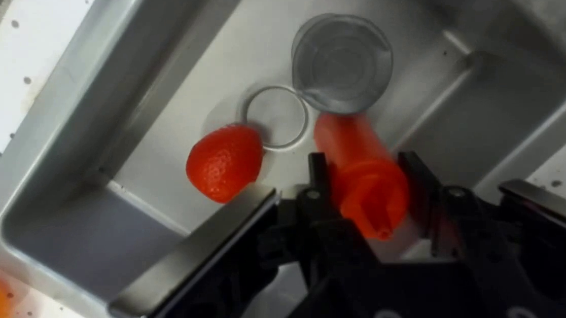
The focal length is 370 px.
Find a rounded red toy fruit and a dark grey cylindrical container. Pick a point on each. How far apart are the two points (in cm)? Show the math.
Rounded red toy fruit: at (226, 163), depth ~ 20.4 cm
Dark grey cylindrical container: at (342, 66), depth ~ 15.0 cm
Gap across the image ~ 7.2 cm
Depth gap = 20.4 - 15.0 = 5.4 cm
Straight-line distance = sqrt(gap across the image**2 + depth gap**2) = sqrt(7.2**2 + 5.4**2) = 9.0 cm
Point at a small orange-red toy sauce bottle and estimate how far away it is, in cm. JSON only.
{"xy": [362, 170], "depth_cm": 14.4}
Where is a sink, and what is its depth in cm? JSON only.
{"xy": [249, 44], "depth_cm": 21.3}
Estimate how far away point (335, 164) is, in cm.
15.5
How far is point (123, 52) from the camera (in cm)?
16.0
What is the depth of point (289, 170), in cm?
23.6
